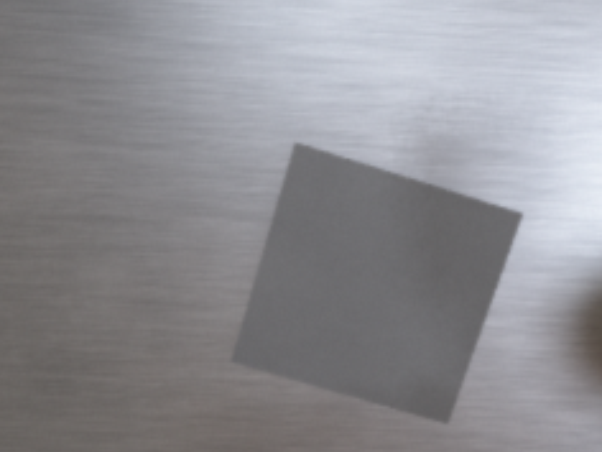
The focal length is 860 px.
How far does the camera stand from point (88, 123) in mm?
371

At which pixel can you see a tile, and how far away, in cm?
[373, 284], 37.3 cm

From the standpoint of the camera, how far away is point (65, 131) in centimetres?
37.2

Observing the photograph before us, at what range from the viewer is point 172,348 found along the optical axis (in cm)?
38.9

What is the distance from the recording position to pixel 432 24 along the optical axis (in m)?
0.351

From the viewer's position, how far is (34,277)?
0.387 meters

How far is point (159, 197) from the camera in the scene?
1.230 feet

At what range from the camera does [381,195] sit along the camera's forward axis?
365mm
